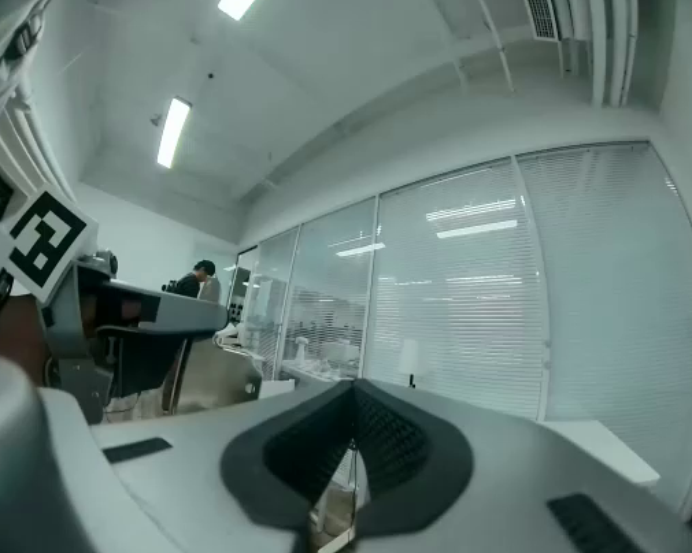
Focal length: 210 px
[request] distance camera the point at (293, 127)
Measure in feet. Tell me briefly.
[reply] Relative to the camera, the point at (293, 127) sits at a depth of 7 feet.
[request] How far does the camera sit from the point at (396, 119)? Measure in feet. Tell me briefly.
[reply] The distance between the lens and the point at (396, 119) is 6 feet.
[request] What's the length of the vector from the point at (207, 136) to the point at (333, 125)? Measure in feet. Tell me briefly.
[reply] As the crow flies, the point at (207, 136) to the point at (333, 125) is 6 feet.
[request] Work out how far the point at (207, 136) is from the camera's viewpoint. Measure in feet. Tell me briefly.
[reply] Measured from the camera, the point at (207, 136) is 8 feet away.
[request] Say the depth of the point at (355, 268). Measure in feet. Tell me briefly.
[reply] The distance between the lens and the point at (355, 268) is 6 feet.
